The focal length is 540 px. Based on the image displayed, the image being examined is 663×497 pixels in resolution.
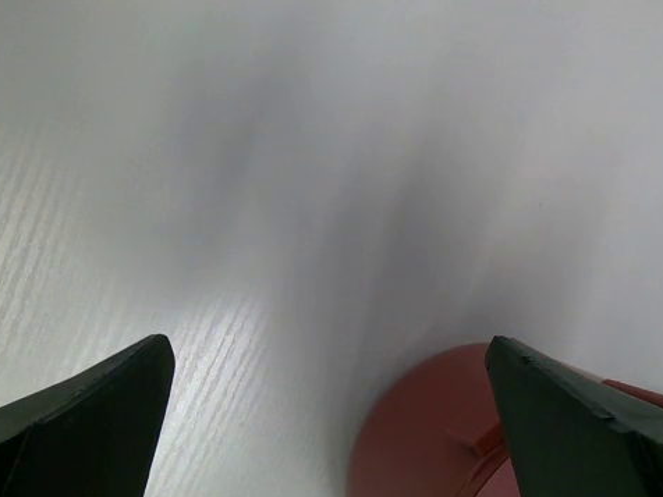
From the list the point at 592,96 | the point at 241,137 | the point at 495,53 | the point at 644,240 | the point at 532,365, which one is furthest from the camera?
the point at 644,240

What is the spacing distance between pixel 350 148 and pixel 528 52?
0.11m

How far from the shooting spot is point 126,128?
217mm

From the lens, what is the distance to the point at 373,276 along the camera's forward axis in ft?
0.85

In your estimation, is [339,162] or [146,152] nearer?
[146,152]

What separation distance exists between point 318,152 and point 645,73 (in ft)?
0.65

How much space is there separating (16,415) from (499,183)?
0.24 metres

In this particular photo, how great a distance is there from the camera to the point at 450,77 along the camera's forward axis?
262 millimetres

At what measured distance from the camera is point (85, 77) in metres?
0.21

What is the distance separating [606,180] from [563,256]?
0.05 meters

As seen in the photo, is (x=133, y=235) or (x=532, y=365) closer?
(x=532, y=365)

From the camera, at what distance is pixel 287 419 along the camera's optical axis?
25.4 centimetres

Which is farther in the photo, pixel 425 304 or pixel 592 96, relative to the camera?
pixel 592 96

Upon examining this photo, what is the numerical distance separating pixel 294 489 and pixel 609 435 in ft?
0.67

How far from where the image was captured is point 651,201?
315 millimetres

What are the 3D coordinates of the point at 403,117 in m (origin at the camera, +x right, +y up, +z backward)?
(0.033, 0.061, -0.256)

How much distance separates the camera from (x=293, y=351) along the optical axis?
25.1cm

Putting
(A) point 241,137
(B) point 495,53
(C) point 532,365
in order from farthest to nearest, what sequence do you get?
(B) point 495,53 → (A) point 241,137 → (C) point 532,365

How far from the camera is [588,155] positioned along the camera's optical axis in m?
0.30

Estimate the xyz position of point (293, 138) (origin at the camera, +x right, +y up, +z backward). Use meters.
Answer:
(-0.017, 0.047, -0.240)

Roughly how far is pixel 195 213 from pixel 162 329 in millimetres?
51

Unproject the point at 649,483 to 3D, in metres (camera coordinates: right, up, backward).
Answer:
(0.045, -0.034, -0.074)

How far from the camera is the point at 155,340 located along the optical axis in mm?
142
